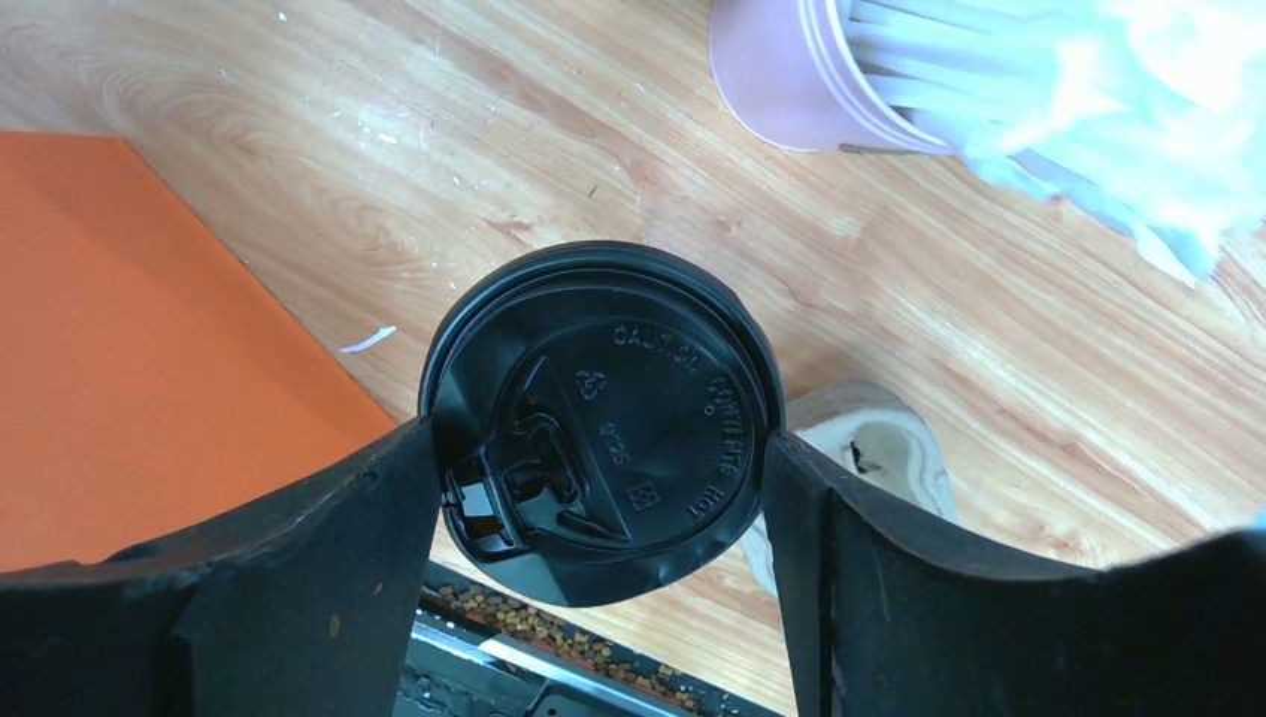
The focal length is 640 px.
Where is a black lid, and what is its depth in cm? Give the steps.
Pixel: (599, 399)
Endpoints: (564, 245), (644, 591)
Size in the image = sqrt((644 - 564)**2 + (591 - 245)**2) = 355 px
Real size ~ 8.1 cm
Depth = focal length * real size / size in the image = 640 * 8.1 / 355 = 14.6 cm
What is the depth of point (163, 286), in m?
0.281
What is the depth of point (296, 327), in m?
0.329
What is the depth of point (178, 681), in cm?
6.3
